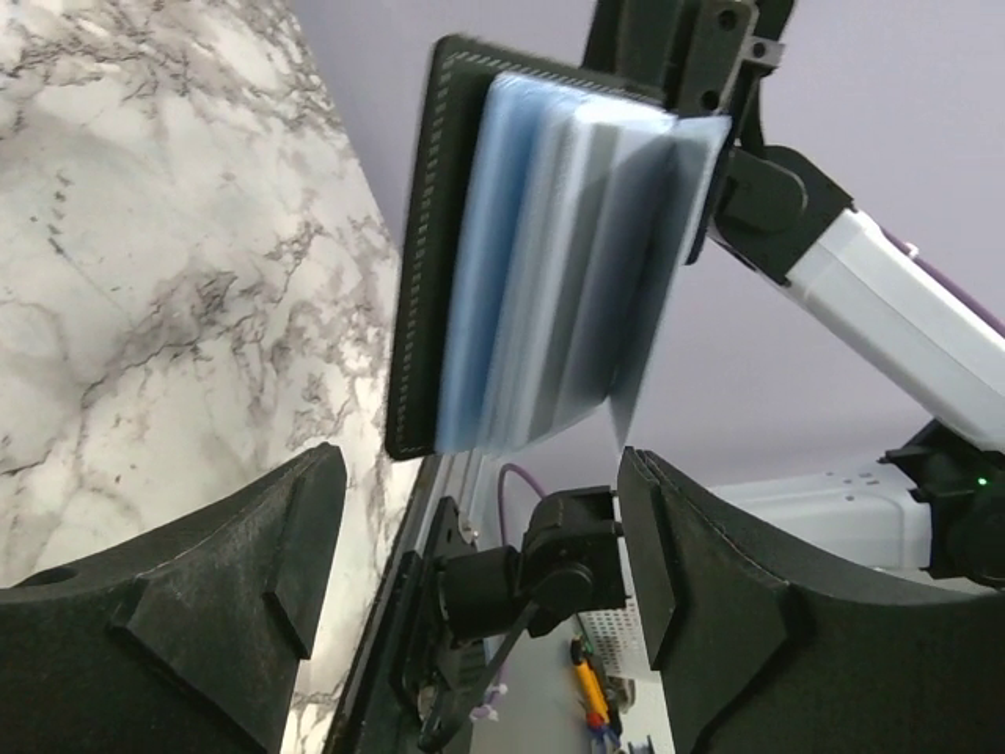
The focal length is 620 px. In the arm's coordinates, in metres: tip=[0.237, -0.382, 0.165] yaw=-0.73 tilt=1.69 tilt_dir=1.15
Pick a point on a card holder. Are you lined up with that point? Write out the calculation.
Card holder: at (465, 63)
Spot straight below the gripper: (3, 613)
Error right in the image ≈ -0.079 m (as if seen from straight overhead; perspective puts the point's pixel right of the landing spot)
Error up in the image ≈ 0.023 m
Image right, in the arm's axes = (cos(yaw), sin(yaw)) = (cos(-0.73), sin(-0.73)) = (0.745, -0.667)
Image up, in the arm's axes = (-sin(yaw), cos(yaw)) = (0.667, 0.745)
Move = error right × image right + error up × image up = -0.079 × (0.745, -0.667) + 0.023 × (0.667, 0.745) = (-0.044, 0.070) m
Goal = tip + move = (0.237, -0.382) + (-0.044, 0.070) = (0.193, -0.312) m
Distance to move = √((-0.044)² + 0.070²) = 0.083 m
Lined up (within 0.02 m)? 0.083 ≥ 0.02, so no
